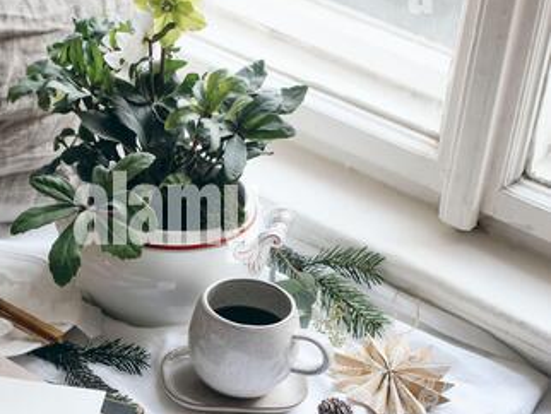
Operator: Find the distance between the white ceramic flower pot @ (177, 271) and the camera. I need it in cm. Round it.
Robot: 147
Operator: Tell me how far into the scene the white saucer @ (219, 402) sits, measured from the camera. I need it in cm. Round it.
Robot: 145
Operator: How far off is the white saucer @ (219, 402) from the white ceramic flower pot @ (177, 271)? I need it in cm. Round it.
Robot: 12
